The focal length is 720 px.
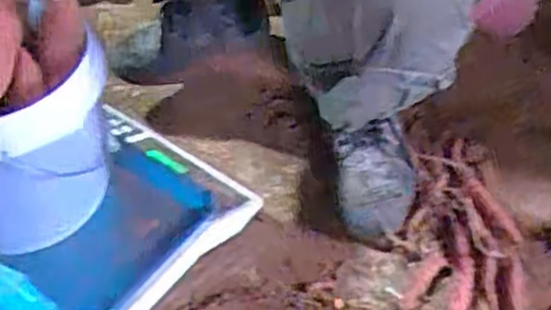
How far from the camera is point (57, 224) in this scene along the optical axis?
0.70m

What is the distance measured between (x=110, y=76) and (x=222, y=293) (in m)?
0.36

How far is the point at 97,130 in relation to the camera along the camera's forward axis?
0.63 meters

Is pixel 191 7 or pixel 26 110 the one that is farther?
pixel 191 7

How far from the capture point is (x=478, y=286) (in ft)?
2.64

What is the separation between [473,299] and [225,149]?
35.8cm

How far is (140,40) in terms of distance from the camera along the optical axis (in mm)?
1021

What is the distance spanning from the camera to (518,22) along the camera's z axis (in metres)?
1.00

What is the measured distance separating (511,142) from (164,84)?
49.3 centimetres

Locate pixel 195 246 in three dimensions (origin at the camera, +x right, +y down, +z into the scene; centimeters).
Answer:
(-8.2, 9.2, 74.9)

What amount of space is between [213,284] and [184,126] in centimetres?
28.5

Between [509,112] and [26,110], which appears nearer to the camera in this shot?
[26,110]

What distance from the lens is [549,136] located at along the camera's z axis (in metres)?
1.01

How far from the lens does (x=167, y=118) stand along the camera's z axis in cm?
102.3

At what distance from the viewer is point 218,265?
831 millimetres

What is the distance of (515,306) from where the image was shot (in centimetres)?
79.3

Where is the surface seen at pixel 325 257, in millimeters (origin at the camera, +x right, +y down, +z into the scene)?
(56, 115, 832)

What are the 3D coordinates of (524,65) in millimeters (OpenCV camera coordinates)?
(357, -130, 1021)

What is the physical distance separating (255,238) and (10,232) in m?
0.28

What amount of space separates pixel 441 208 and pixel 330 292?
0.17 meters
